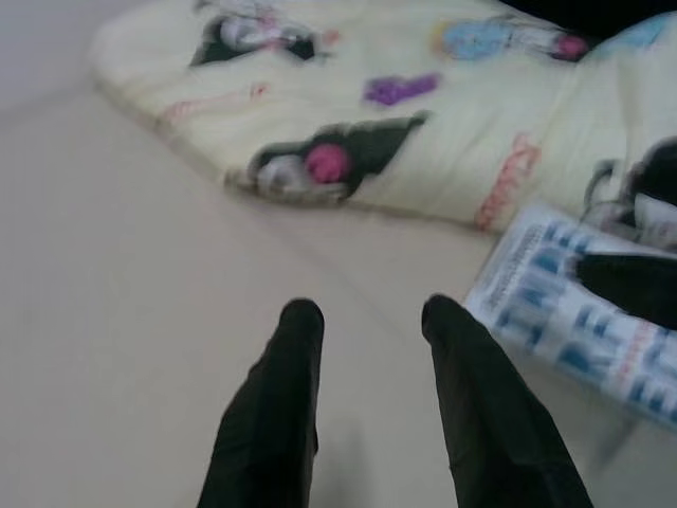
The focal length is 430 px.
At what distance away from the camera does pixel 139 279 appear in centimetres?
45.8

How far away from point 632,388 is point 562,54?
479 millimetres

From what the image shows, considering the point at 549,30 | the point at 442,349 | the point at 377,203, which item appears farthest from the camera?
the point at 549,30

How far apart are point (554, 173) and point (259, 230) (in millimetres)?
318

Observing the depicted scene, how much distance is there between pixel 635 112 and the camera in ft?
1.447

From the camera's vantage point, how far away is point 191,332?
417mm

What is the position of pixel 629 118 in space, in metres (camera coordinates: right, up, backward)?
(0.292, 0.139, -0.438)

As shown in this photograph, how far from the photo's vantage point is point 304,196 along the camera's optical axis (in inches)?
19.79

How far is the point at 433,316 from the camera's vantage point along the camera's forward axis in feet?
0.323

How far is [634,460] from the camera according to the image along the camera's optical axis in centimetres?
35.3

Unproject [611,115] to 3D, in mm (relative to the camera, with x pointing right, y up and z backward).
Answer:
(277, 142, -443)

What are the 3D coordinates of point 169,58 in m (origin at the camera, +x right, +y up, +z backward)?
(-0.252, 0.284, -0.625)

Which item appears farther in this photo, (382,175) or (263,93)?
(263,93)

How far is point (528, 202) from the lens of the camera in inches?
17.40

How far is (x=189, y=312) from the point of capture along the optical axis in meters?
0.432

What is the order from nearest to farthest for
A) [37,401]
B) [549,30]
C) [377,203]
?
[37,401] < [377,203] < [549,30]

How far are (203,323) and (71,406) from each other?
0.130 meters

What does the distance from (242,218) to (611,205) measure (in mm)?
388

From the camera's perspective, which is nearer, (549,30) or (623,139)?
(623,139)

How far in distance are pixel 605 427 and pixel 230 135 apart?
1.594ft

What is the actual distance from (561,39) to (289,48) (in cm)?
40.8

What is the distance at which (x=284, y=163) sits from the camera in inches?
18.08
